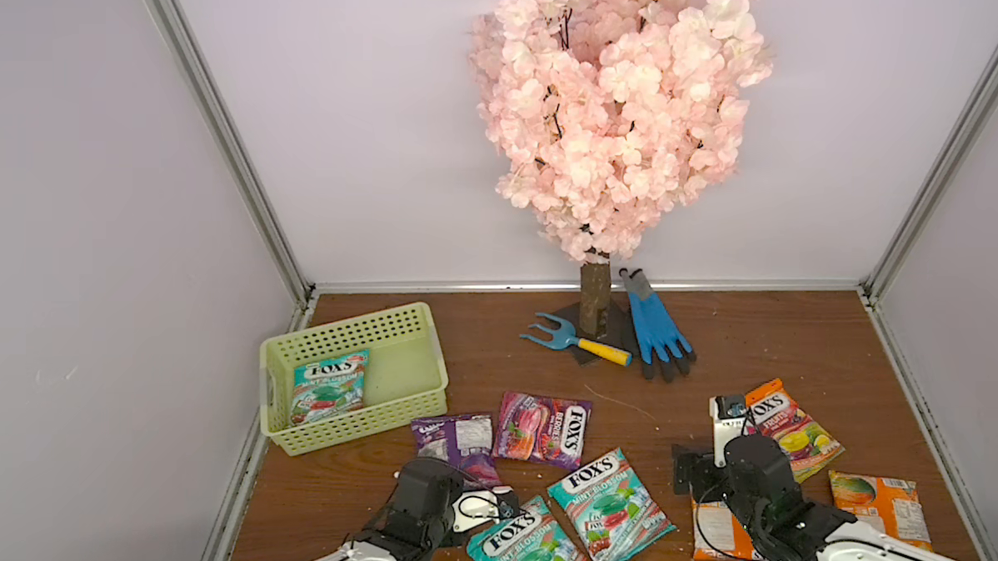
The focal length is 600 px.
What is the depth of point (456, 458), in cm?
95.9
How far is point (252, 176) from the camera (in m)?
1.048
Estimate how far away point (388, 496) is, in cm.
72.3
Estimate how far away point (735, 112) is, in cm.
70.0
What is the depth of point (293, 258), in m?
1.209
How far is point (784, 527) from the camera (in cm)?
67.0
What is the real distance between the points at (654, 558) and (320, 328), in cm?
68.9
